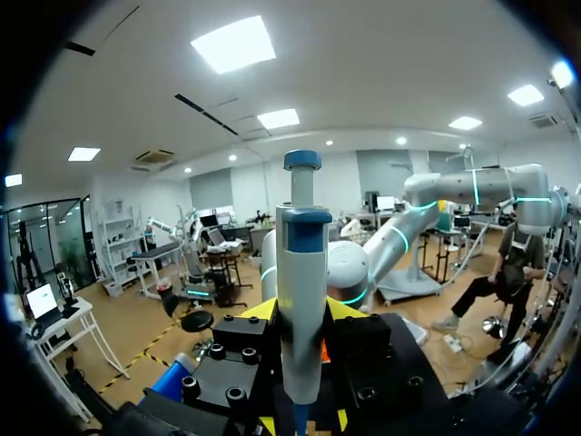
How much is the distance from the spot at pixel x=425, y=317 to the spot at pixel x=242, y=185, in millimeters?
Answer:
5389 millimeters
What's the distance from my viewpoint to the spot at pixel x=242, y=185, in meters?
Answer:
5.457 meters
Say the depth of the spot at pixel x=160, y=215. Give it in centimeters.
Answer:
436.1 centimeters
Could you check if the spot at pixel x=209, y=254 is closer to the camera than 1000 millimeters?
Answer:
no
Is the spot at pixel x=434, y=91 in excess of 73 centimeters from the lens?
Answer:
yes
